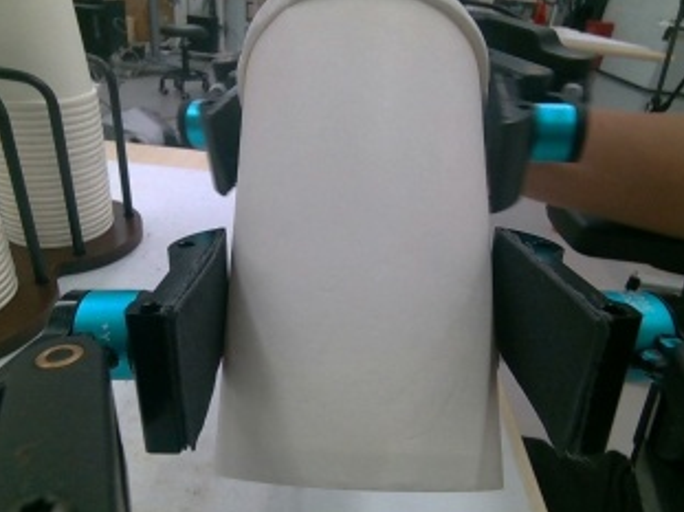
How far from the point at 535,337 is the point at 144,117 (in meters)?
2.146

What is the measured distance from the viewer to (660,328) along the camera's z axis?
78 millimetres

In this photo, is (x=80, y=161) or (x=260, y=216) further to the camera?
(x=80, y=161)

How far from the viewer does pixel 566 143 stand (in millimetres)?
167

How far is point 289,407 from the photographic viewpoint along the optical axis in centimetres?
8.1

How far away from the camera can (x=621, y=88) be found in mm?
4021

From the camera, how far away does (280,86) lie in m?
0.094

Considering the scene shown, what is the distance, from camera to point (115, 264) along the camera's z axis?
13.17 inches

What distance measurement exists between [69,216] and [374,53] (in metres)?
0.285

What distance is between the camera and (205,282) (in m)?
0.083

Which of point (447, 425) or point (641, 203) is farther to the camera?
point (641, 203)

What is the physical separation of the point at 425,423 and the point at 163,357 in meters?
0.044

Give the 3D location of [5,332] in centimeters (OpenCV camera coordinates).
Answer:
(-18.2, 4.2, 24.7)

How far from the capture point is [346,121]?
0.291ft

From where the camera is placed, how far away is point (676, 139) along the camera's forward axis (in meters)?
0.284

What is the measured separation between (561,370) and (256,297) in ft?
0.173

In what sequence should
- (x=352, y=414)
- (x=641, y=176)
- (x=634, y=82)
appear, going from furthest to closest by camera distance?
(x=634, y=82) > (x=641, y=176) > (x=352, y=414)

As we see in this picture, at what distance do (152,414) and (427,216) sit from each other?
0.057 meters

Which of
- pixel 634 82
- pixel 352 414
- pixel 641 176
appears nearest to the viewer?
pixel 352 414

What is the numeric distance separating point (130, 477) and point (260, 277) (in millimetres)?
164

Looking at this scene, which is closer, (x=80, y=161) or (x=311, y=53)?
(x=311, y=53)

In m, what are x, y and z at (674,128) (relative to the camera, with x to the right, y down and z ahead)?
(0.192, -0.074, 0.285)

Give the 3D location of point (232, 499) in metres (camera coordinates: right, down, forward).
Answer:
(-0.046, 0.103, 0.197)
